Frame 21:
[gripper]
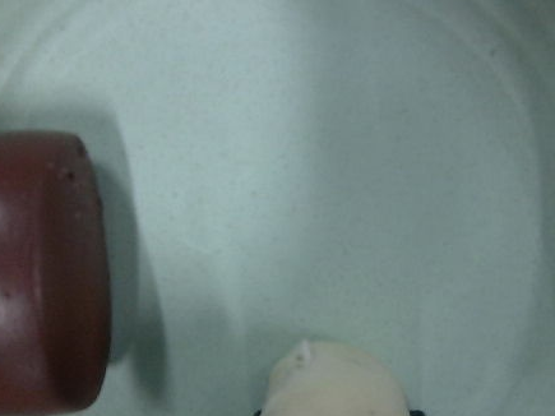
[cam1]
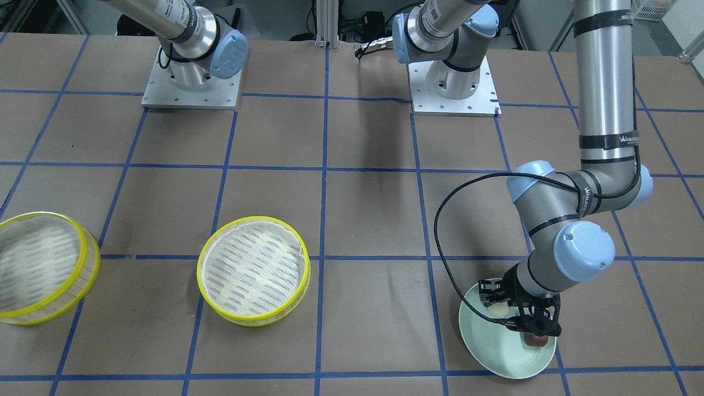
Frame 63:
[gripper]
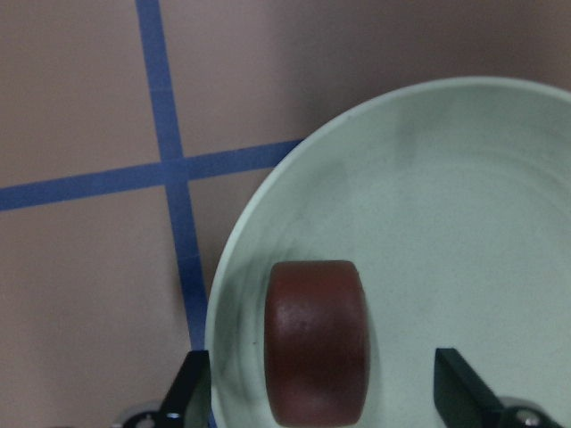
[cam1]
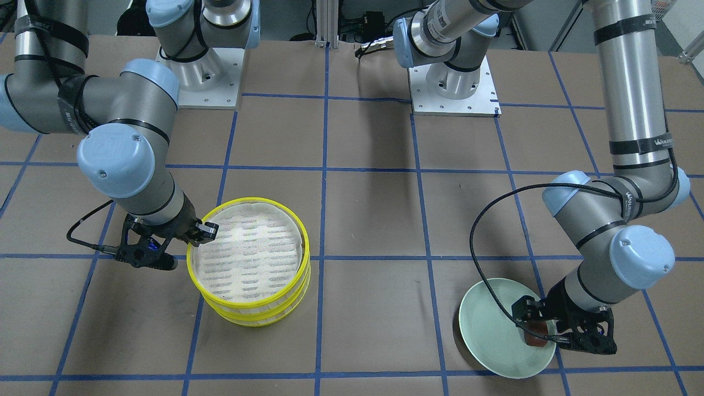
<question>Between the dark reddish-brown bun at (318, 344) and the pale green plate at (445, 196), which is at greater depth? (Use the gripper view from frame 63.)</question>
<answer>For the dark reddish-brown bun at (318, 344) versus the pale green plate at (445, 196), the deeper object is the pale green plate.</answer>
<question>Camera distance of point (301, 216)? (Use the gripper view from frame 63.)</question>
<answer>Along the camera's viewing axis, point (301, 216) is 168 mm out.</answer>
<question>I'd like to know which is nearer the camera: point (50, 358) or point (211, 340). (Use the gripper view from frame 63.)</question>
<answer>Looking at point (50, 358) and point (211, 340), the camera sits closer to point (211, 340).</answer>
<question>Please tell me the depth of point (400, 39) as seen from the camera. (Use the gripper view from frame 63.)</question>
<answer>From where the picture was taken, point (400, 39) is about 173 mm away.</answer>
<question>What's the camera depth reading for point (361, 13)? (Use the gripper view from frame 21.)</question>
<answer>From where the picture was taken, point (361, 13) is about 139 mm away.</answer>
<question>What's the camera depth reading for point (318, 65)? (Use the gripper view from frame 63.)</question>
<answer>From the lens, point (318, 65) is about 173 mm away.</answer>
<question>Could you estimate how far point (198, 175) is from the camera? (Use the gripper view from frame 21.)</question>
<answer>By my estimate, point (198, 175) is 144 mm from the camera.</answer>
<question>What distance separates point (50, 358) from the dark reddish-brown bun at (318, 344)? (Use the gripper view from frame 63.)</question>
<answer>A string stretched from point (50, 358) to the dark reddish-brown bun at (318, 344) would measure 123 mm.</answer>
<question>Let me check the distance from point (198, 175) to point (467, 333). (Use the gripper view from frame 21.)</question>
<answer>The vector from point (198, 175) to point (467, 333) has a length of 79 mm.</answer>
